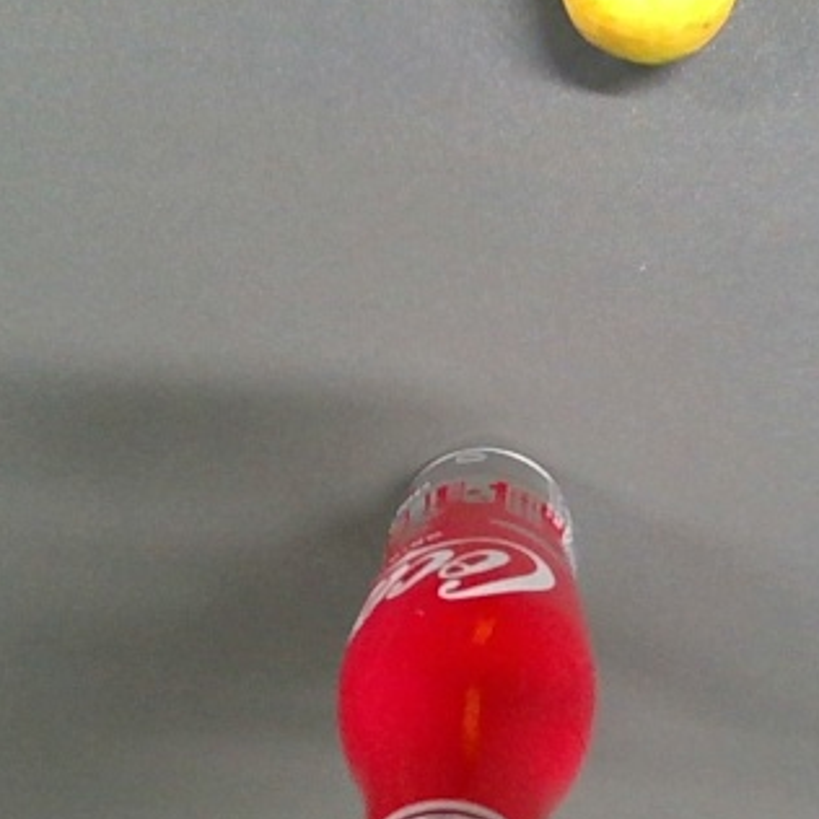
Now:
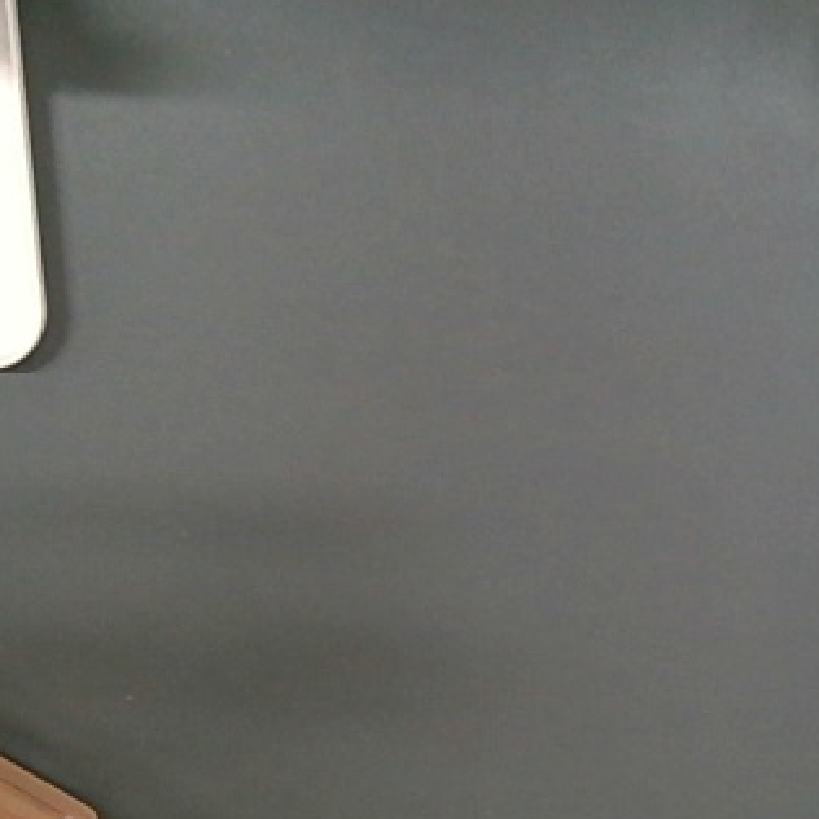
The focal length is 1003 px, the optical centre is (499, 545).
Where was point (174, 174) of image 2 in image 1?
out of view
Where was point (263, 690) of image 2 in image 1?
out of view
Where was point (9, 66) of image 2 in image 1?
out of view
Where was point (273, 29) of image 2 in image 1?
out of view
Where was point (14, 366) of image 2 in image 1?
out of view
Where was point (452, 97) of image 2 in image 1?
out of view
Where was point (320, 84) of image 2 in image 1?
out of view
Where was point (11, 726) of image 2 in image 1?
out of view
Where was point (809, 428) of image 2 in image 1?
hidden
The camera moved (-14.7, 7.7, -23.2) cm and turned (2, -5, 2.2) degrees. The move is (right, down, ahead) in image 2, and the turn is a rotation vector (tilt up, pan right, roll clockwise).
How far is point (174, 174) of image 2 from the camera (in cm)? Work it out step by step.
Same point in image 1: out of view, so can't triangulate
Depth by eye ≈ 50.8 cm
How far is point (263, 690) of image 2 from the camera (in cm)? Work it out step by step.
Same point in image 1: out of view, so can't triangulate
Depth by eye ≈ 58.8 cm
